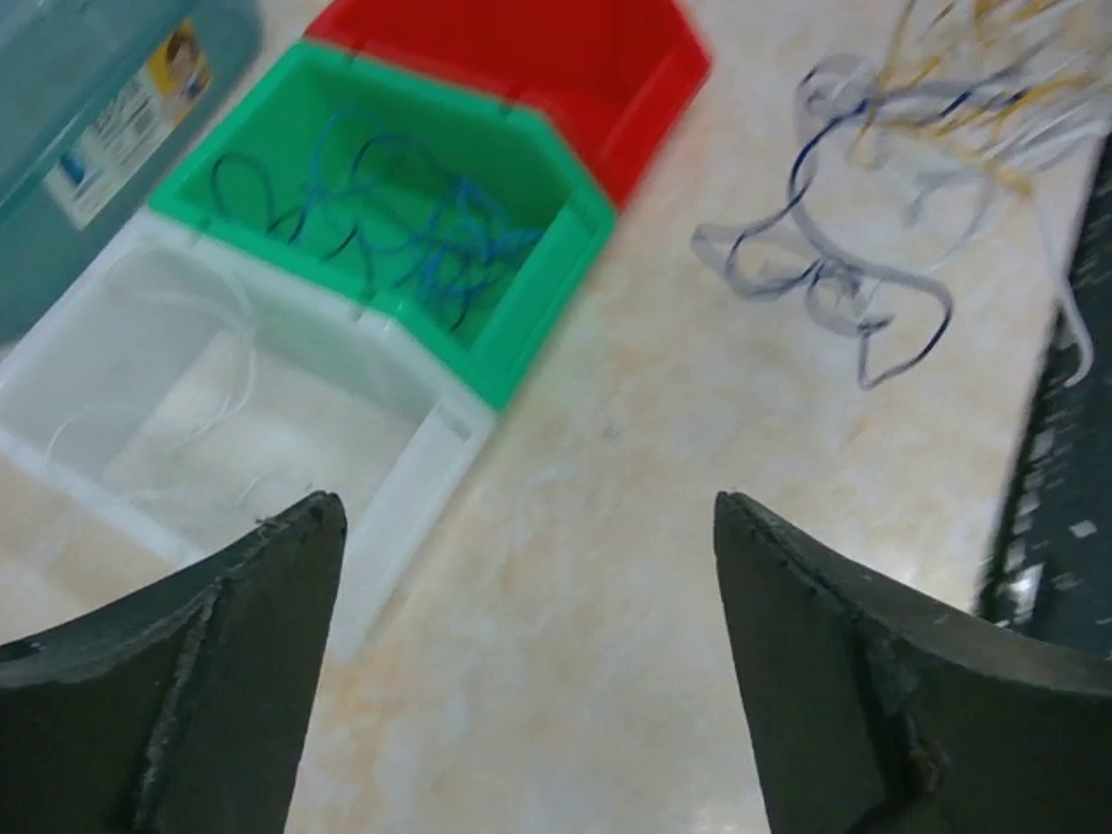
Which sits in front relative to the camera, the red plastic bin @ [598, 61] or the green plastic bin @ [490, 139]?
the green plastic bin
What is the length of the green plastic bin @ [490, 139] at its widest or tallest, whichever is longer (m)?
0.182 m
